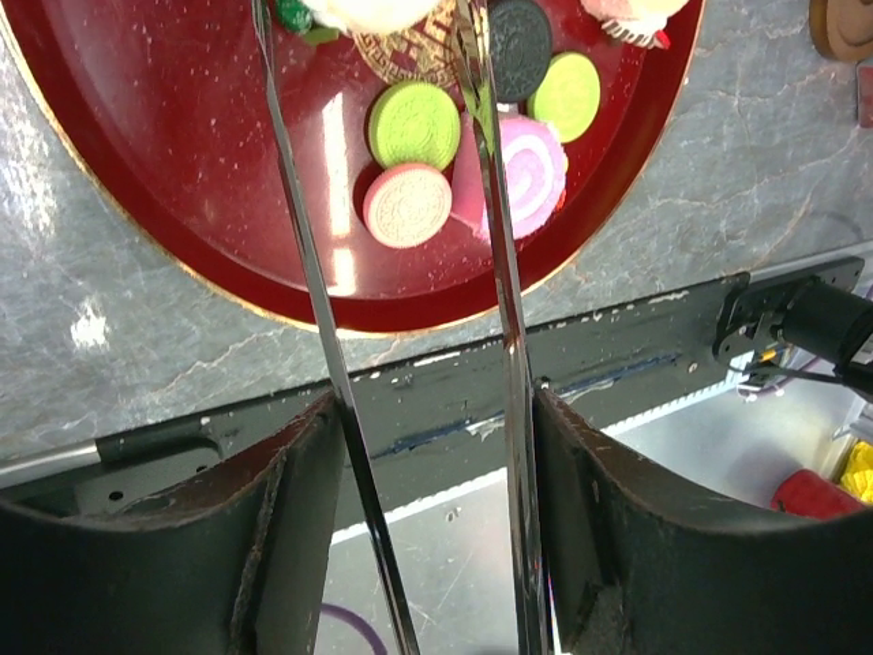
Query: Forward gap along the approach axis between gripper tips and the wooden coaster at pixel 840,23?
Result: About 0.306 meters.
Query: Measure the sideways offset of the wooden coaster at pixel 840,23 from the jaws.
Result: Just about 0.271 meters to the right.
